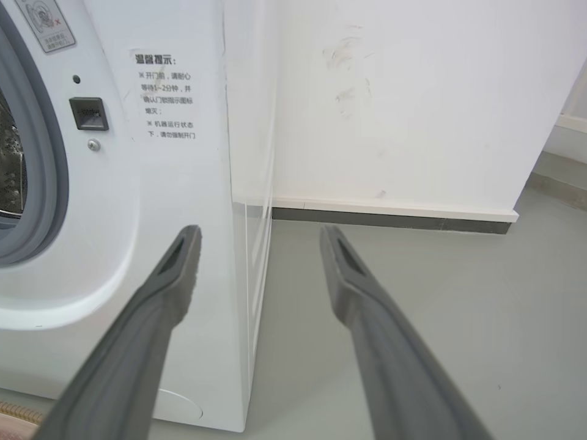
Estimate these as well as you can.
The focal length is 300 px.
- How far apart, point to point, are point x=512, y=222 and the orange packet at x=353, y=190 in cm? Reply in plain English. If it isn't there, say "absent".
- absent
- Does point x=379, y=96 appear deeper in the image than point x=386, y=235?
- no
